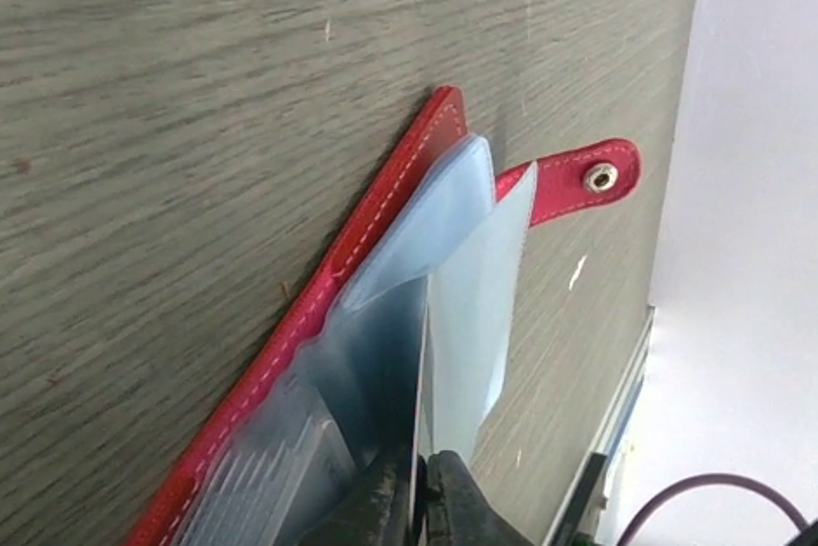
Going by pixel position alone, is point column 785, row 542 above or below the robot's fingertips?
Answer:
Below
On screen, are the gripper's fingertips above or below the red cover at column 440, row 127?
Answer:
Below
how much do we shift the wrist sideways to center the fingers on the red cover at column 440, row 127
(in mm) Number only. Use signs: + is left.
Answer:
-5
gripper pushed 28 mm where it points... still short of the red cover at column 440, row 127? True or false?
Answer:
True
